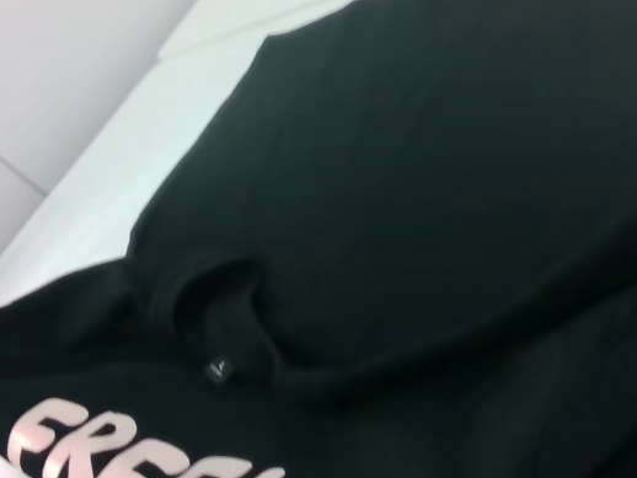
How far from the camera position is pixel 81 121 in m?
0.990

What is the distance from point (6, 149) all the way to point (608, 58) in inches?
30.35

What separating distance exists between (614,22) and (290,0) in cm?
43.9

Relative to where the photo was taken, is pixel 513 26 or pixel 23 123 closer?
pixel 513 26

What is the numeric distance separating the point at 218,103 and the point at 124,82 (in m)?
0.357

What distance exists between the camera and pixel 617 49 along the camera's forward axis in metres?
0.384

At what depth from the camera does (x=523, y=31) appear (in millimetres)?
437

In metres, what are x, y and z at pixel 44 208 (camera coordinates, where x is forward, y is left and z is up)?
(0.881, 0.324, 0.036)

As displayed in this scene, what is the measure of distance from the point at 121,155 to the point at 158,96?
95 mm

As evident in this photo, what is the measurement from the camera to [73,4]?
966mm

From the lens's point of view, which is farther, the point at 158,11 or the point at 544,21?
the point at 158,11

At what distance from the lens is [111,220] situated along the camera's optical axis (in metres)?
0.706

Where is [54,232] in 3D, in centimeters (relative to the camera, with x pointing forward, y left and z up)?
(79.2, 28.1, 0.7)

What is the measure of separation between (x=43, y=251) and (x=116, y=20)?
1.258 ft

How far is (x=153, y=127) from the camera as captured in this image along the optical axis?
0.810m

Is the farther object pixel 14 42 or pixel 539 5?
pixel 14 42

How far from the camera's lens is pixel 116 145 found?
2.803 ft

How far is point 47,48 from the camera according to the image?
37.49 inches

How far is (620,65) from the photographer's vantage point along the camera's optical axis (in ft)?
1.234

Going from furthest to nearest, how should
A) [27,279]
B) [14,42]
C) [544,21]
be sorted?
1. [14,42]
2. [27,279]
3. [544,21]

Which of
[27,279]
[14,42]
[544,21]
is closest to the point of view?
[544,21]

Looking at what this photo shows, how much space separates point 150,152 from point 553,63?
0.461 meters

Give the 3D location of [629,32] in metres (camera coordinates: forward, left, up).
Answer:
(0.386, -0.158, 0.105)
